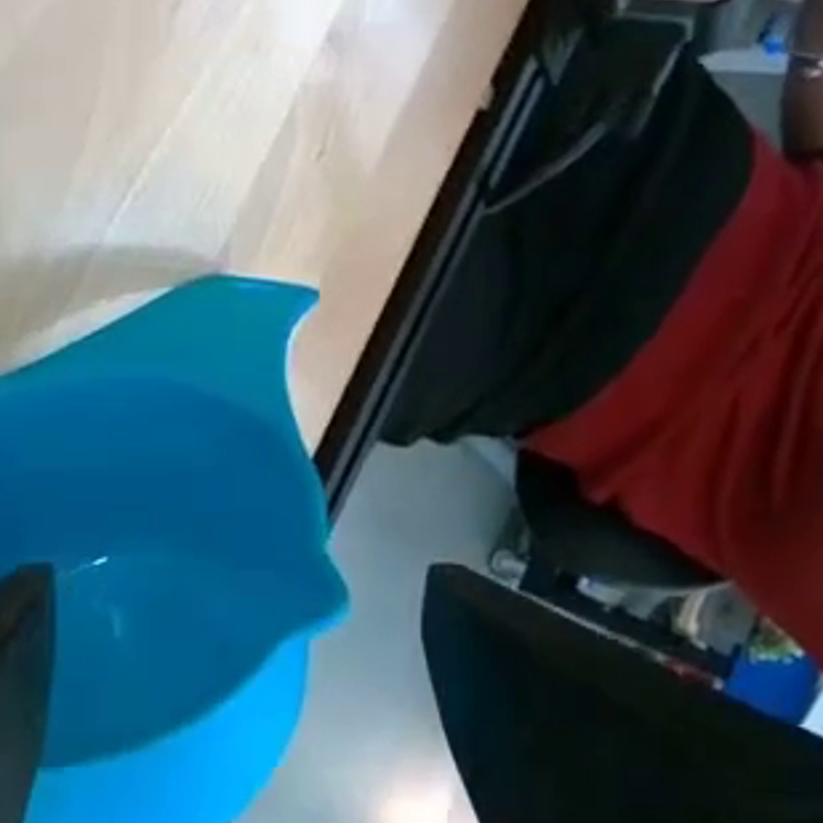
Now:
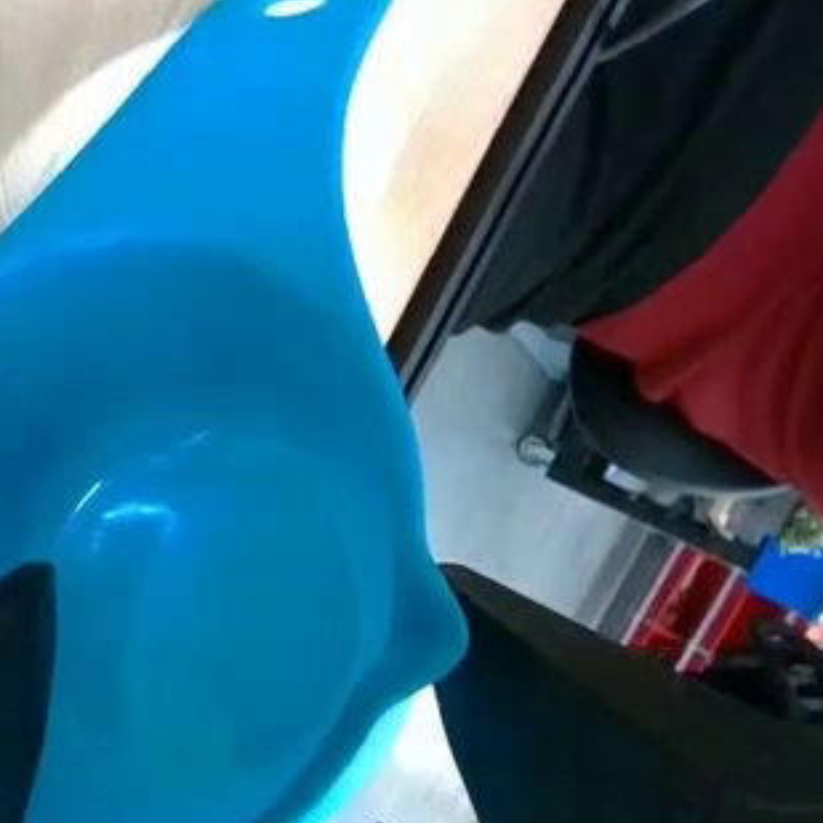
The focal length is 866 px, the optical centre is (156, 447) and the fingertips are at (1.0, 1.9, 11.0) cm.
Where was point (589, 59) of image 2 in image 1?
[476, 213]
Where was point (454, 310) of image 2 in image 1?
[379, 413]
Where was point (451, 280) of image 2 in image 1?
[372, 392]
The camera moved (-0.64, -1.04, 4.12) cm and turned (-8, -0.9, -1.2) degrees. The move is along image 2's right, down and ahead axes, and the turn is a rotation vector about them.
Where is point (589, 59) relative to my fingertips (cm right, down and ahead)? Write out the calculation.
Same point in image 1: (476, 213)
Lens distortion: small
Corrected for the turn = (476, 213) rotated by (8, 0.9, 1.2) degrees = (514, 83)
Parallax in x = 514 − 589 = -75 px
Pixels from centre = 514 − 156 = 358 px
Depth = (focal length × move right − pixels from centre × move ahead) / parallax = (866 × (-0.64) − 358 × 4.12) / (-75) = (-554.24 − 1474.96) / (-75) = -2029.2 / (-75) = 27.1 cm
Right of the camera ≈ 13.7 cm
Down from the camera ≈ -12.3 cm
Offset = (right, down, depth) − fingertips = (13.7, -12.3, 27.1) − (1.0, 1.9, 11.0) = (12.7, -14.2, 16.1) cm
Is that point where the fingertips would close? no
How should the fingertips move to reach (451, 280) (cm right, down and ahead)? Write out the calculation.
Same point in image 1: (372, 392)
Lens distortion: small
Corrected for the turn = (372, 392) rotated by (8, 0.9, 1.2) degrees = (393, 273)
Parallax in x = 393 − 451 = -58 px
Pixels from centre = 393 − 156 = 237 px
Depth = (focal length × move right − pixels from centre × move ahead) / parallax = (866 × (-0.64) − 237 × 4.12) / (-58) = (-554.24 − 976.44) / (-58) = -1530.68 / (-58) = 26.4 cm
Right of the camera = (x − centre x) × depth / focal length = (451 − 156) × 26.4 / 866 = 9.0 cm
Down from the camera = (y − centre y) × depth / focal length = (280 − 447) × 26.4 / 866 = -5.1 cm
Offset = (right, down, depth) − fingertips = (9.0, -5.1, 26.4) − (1.0, 1.9, 11.0) = (8.0, -7.0, 15.4) cm
Is that point where the fingertips would close? no
